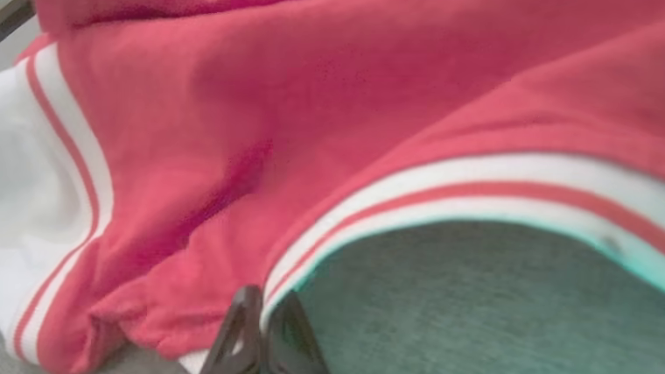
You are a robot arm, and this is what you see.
depth from camera for pixel (345,351) Around 9.1 centimeters.
How far are pixel (500,367) and pixel (345,351) from each other? Around 3.0 centimeters.
Find the distance between pixel (562,337) and pixel (42,170). Around 15.3 centimeters.
Work out how far pixel (500,367) is from the camera's viewpoint. Around 8.2 centimeters.
In terms of distance from the camera, by what margin does pixel (15,370) exceed pixel (423,293)? Around 2.5 centimeters.
Not the pixel distance, the real one: how far is pixel (423,293) from pixel (15,370)? Around 13.0 centimeters.
